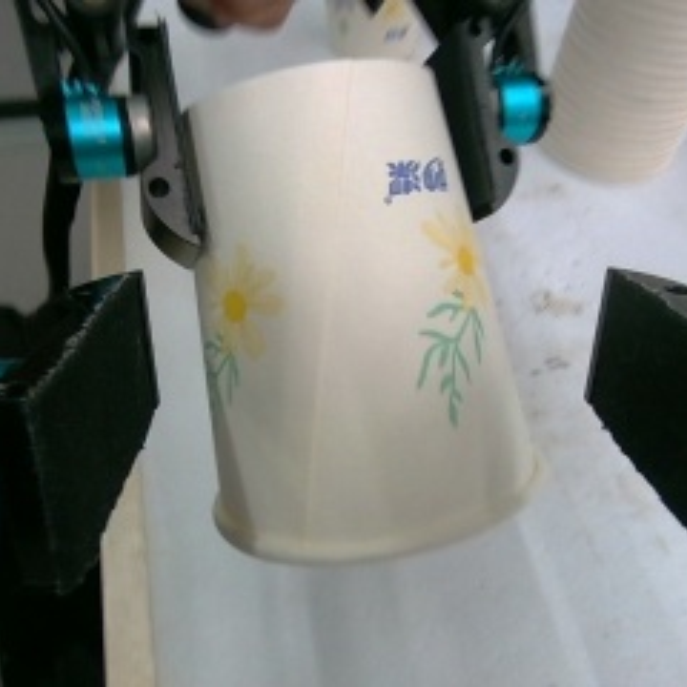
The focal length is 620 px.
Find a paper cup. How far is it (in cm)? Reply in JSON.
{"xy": [376, 453], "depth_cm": 10.6}
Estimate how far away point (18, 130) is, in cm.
136.3
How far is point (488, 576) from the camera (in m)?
0.20
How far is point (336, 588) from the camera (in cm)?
19.3
